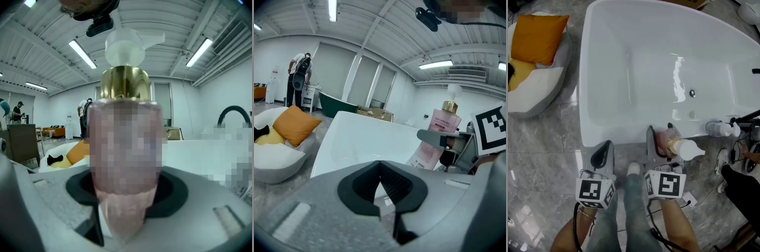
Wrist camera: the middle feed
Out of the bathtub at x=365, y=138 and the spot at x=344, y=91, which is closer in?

The bathtub at x=365, y=138.

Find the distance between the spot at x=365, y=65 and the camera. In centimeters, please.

254.9 centimeters.

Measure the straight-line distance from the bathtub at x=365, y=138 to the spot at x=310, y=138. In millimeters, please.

591 millimeters.

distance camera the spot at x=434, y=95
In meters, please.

2.941 meters.

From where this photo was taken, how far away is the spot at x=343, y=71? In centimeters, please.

235.8 centimeters.

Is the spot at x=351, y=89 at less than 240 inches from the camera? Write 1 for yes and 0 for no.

1

